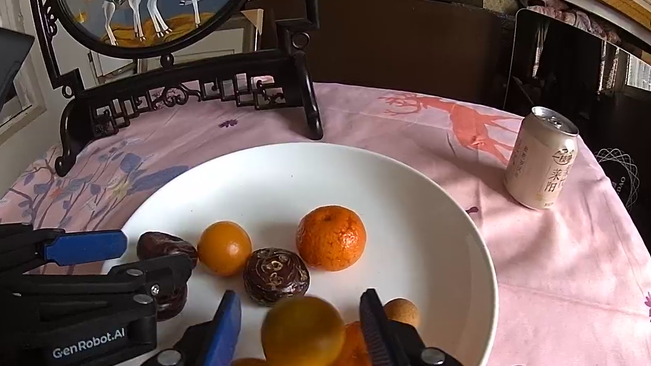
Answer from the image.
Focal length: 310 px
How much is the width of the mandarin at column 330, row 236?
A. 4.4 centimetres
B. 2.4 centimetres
A
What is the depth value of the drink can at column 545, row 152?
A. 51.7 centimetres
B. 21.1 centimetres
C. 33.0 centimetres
B
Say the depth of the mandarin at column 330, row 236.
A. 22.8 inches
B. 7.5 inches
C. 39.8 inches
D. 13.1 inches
B
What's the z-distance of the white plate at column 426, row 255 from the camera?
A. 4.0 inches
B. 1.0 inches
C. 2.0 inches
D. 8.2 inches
D
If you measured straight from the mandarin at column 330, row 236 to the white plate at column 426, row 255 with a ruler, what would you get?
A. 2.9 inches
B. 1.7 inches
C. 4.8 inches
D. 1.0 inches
A
